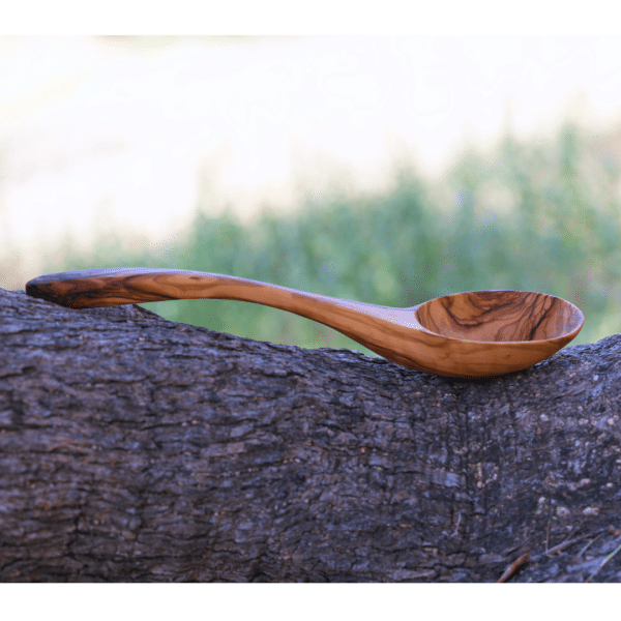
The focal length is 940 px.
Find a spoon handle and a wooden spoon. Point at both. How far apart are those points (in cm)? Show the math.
Spoon handle: at (206, 287), depth: about 41.7 cm
Wooden spoon: at (374, 326), depth: about 42.5 cm
Offset in the image plane: about 7.7 cm
Depth offset = 42.5 - 41.7 = 0.8 cm
Straight-line distance = sqrt(offset in the image plane^2 + depth offset^2) = sqrt(7.7^2 + 0.8^2) = 7.7 cm
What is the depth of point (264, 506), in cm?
36.8
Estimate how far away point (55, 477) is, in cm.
35.3
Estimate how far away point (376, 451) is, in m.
0.384
